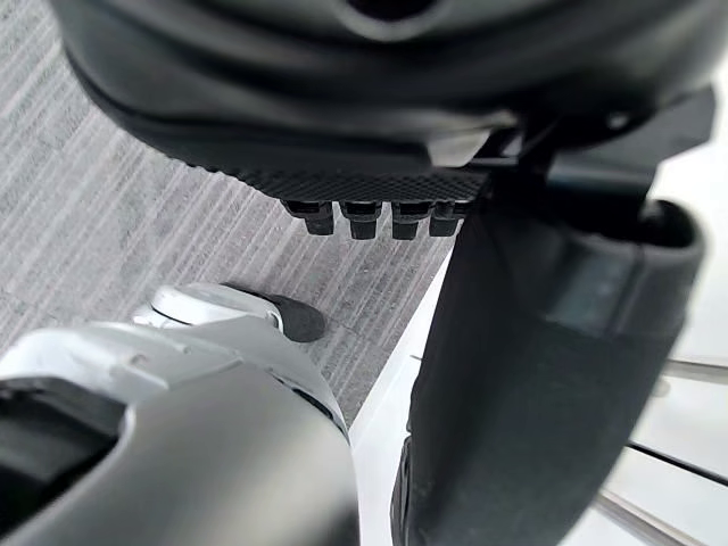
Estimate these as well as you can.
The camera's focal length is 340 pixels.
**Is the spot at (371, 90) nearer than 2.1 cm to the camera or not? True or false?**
False.

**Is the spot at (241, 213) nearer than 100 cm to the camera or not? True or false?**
True.

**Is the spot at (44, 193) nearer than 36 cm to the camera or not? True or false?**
False.

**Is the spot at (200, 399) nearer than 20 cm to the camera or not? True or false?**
True.

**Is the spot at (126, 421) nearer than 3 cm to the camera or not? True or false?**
False.

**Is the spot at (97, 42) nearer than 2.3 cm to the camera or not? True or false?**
False.

